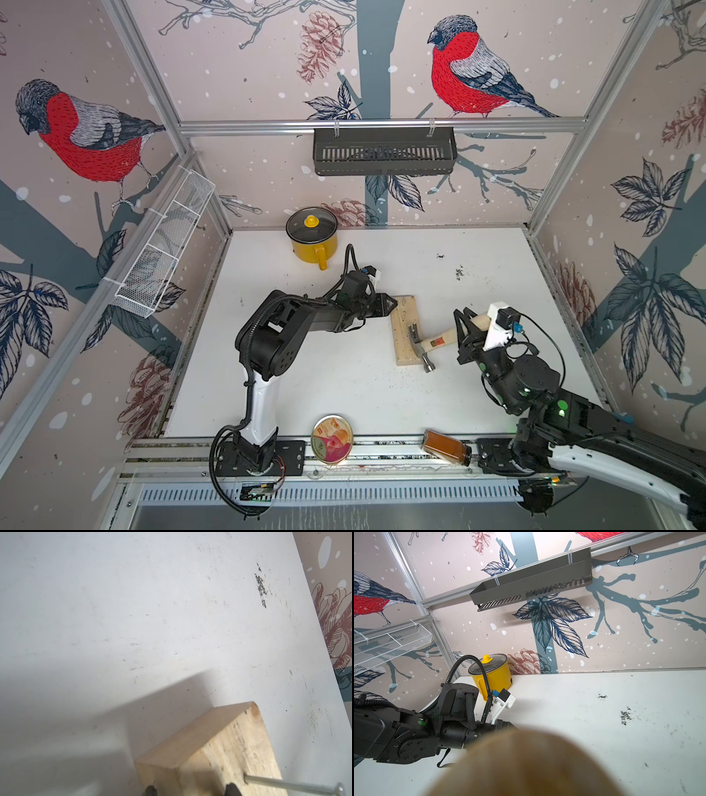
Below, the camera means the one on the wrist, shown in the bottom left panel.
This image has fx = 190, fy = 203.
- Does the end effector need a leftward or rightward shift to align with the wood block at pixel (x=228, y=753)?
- Right.
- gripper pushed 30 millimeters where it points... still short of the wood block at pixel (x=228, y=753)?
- No.
